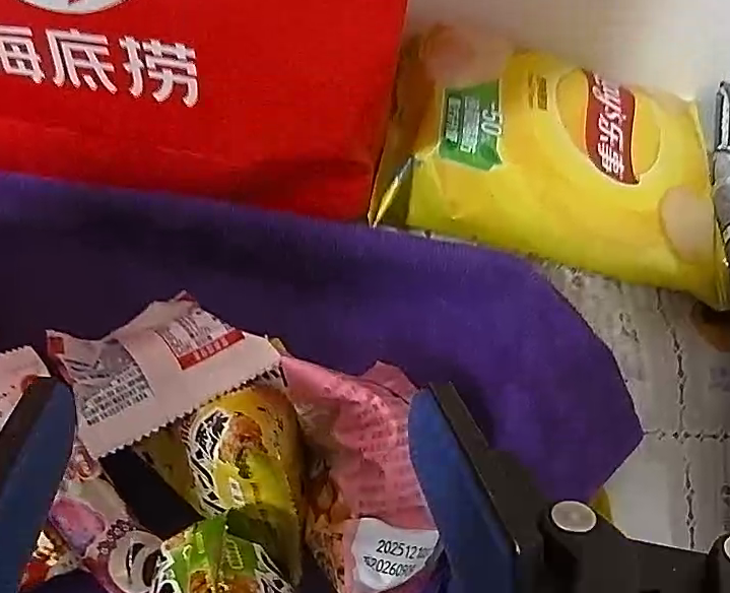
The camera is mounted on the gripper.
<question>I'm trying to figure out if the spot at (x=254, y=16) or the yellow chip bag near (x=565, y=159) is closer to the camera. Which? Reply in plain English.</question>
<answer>Depth-wise, of the spot at (x=254, y=16) and the yellow chip bag near (x=565, y=159), the nearer is the spot at (x=254, y=16).</answer>
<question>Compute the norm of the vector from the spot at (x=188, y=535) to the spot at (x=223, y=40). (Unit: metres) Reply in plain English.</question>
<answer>The distance from the spot at (x=188, y=535) to the spot at (x=223, y=40) is 0.150 m.</answer>
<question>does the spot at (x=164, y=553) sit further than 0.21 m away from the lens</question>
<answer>no</answer>
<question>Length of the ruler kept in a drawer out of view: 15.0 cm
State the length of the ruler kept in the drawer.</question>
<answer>15.0 cm</answer>
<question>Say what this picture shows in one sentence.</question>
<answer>A gripper with two blue-and-black fingers is held over a pile of small wrapped snacks in something purple, with a red bag and a yellow bag of Lay's chips behind it.</answer>
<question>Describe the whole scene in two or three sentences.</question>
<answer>Several small snack packets in pink, yellow and green wrappers sit together in the lower left, between the two blue-and-black fingers of a gripper and in front of a purple fabric-like surface. Behind the purple material are a red bag with white Chinese characters at the upper left and a yellow Lay's chip bag at the upper right. The surface on the right is pale and patterned.</answer>
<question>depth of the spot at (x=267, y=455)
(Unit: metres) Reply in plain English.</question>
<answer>The camera sees the spot at (x=267, y=455) at a depth of 0.169 m.</answer>
